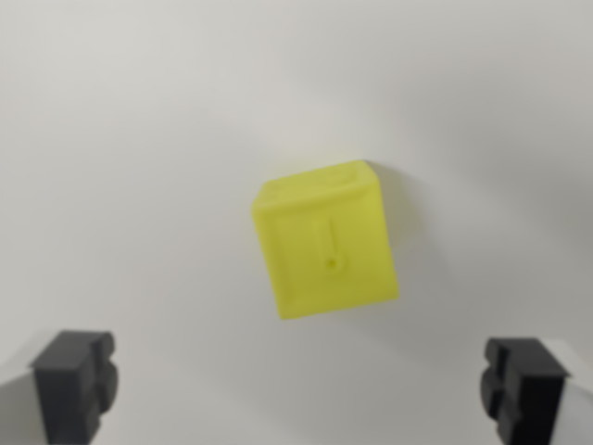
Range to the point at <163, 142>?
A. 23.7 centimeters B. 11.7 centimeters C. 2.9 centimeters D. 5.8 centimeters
A.
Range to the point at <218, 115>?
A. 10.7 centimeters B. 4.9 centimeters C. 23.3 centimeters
C.
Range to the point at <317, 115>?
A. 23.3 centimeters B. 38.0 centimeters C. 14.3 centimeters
A.
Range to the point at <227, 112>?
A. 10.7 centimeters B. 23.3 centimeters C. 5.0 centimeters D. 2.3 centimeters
B.
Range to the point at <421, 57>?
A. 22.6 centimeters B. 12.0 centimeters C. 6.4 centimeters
A.
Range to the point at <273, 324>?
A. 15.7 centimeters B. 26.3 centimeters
B.
